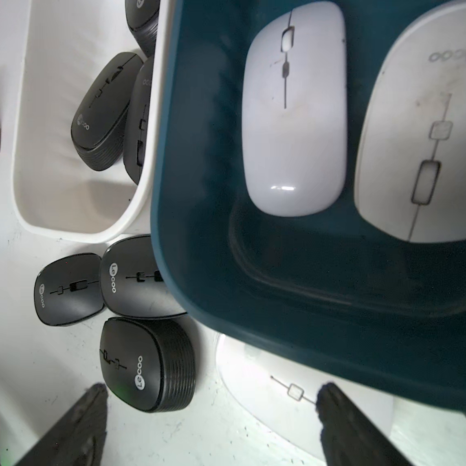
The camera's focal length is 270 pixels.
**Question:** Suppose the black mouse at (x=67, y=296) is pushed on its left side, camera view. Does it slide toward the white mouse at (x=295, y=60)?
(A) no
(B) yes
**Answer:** B

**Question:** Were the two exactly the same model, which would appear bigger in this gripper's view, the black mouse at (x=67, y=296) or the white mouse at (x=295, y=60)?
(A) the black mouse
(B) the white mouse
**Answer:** B

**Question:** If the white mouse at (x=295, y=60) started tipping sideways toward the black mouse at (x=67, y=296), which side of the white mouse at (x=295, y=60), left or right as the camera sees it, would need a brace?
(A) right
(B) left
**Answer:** B

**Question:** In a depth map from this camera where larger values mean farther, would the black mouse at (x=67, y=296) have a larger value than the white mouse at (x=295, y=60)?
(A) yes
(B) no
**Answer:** A

